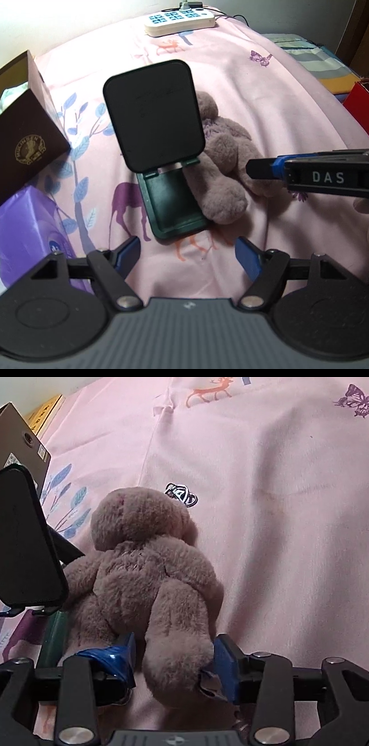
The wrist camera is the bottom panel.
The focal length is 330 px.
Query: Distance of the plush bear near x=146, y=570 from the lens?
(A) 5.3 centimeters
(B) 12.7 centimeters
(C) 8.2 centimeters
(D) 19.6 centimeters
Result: D
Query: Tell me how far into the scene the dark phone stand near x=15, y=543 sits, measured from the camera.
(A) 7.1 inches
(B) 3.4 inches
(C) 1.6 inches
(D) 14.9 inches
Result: A
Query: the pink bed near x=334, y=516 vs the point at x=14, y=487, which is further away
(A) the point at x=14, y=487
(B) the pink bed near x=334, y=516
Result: B
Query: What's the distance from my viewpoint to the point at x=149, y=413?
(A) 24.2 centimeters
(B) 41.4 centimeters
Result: B
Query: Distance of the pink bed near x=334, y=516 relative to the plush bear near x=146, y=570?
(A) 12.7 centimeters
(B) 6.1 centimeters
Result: A
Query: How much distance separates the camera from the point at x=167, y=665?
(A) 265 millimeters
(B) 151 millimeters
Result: B
